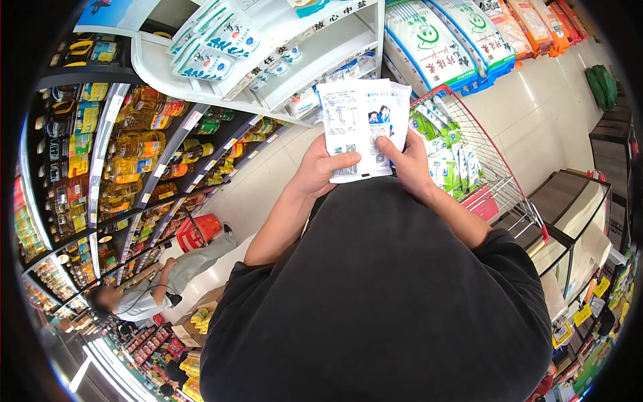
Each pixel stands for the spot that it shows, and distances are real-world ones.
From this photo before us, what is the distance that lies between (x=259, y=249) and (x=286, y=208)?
0.102 meters

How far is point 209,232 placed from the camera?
1763 mm

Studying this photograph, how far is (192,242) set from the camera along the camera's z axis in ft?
5.868

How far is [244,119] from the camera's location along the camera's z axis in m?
0.988

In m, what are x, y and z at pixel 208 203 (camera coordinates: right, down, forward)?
(-1.219, -0.016, 1.819)

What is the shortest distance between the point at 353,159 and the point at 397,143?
88 mm

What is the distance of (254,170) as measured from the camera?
66.02 inches

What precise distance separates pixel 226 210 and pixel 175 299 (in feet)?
3.308

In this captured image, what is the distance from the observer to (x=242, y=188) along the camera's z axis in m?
1.765

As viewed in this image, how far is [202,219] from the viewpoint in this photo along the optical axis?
1761 millimetres

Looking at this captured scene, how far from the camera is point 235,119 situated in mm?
1000

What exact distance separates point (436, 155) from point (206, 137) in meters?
1.263

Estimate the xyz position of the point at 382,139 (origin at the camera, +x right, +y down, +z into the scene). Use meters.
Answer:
(0.080, -0.099, 0.294)

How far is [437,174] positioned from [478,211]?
261 mm

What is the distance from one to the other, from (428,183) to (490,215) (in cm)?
74.5

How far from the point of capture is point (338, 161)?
298 millimetres

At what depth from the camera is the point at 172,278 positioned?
1.086 metres

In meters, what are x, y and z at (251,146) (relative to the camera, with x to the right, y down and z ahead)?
(-0.611, -0.461, 1.501)
